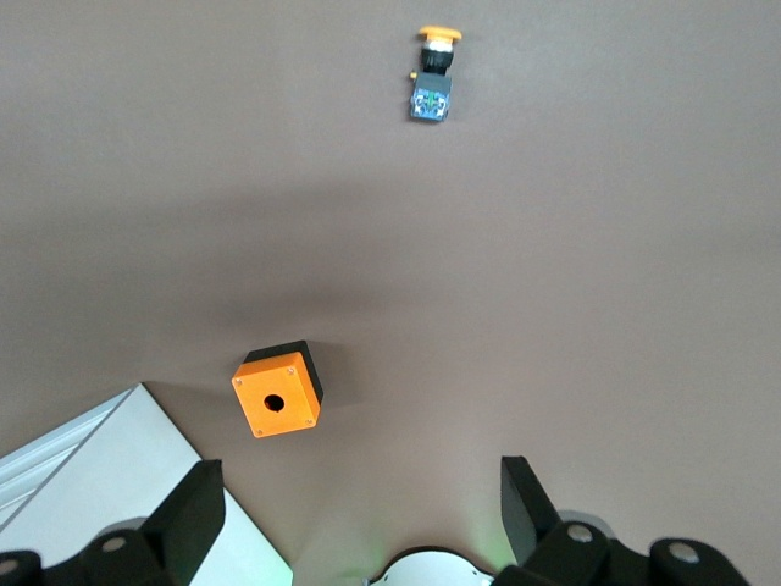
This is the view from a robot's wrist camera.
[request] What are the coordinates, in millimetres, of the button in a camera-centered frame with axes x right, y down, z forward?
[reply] (33, -197, 425)
